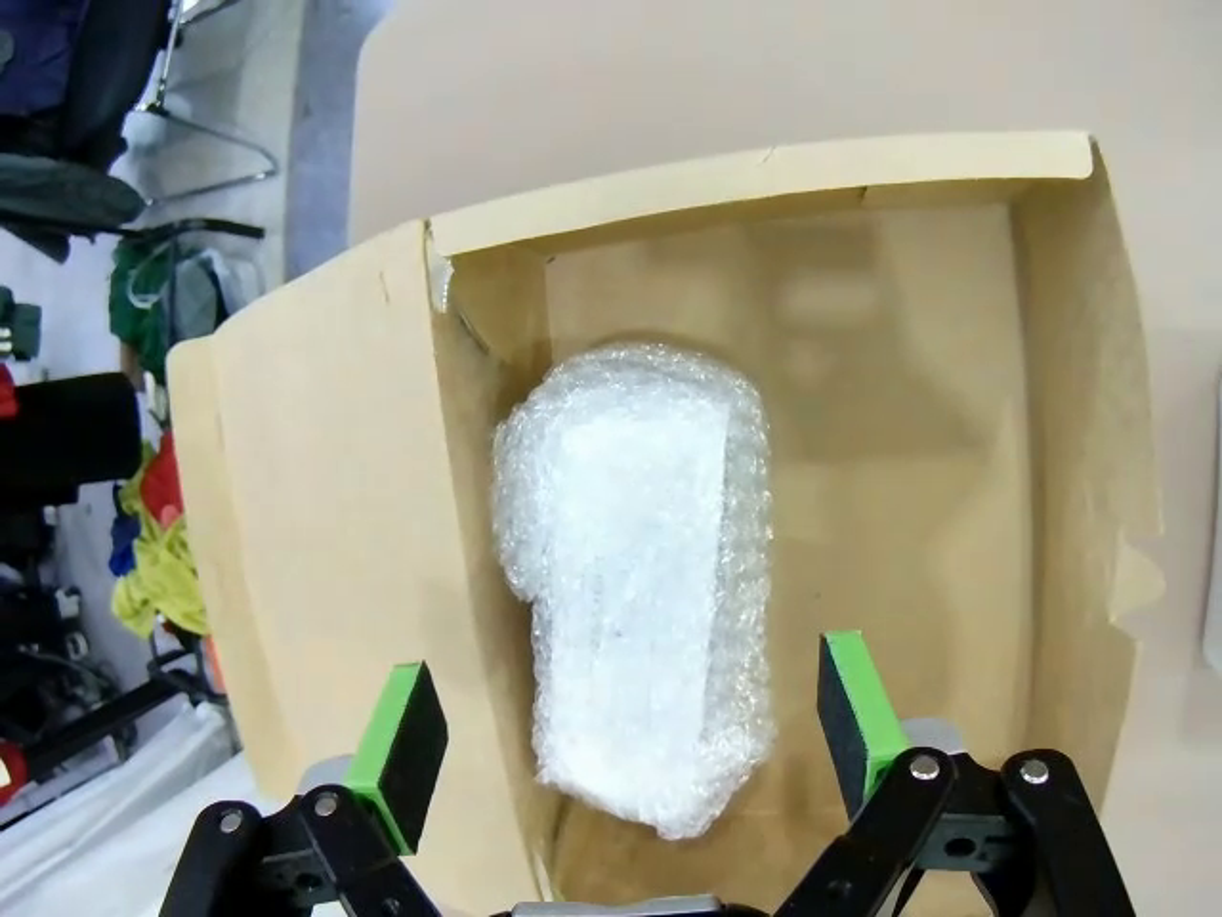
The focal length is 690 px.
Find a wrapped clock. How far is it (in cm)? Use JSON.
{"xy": [640, 554], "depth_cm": 18.0}
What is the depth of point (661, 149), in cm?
24.2
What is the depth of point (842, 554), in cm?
24.7
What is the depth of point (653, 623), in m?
0.183
